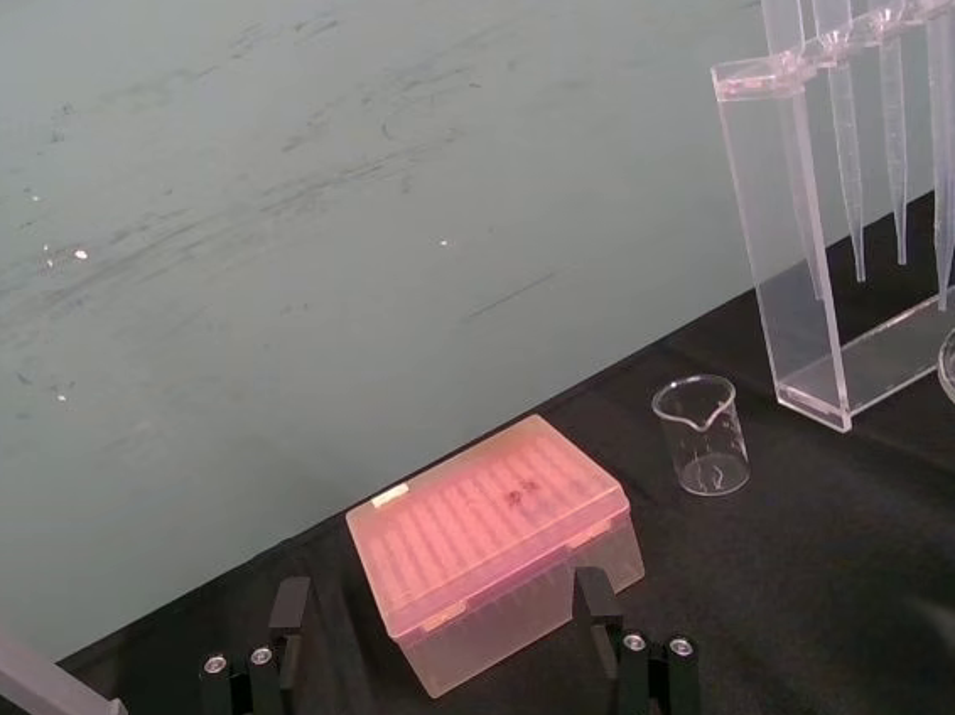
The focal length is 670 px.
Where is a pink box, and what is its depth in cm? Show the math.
Pixel: (491, 538)
Edges: (379, 611), (619, 484)
Apparent span = sqrt((619 - 379)**2 + (611 - 484)**2) = 272 px
True span ~ 12.0 cm
Distance from the camera = focal length * true span / apparent span = 670 * 12.0 / 272 = 29.6 cm
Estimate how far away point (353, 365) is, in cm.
69.3
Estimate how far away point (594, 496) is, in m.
0.296
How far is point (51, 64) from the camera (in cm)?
53.5
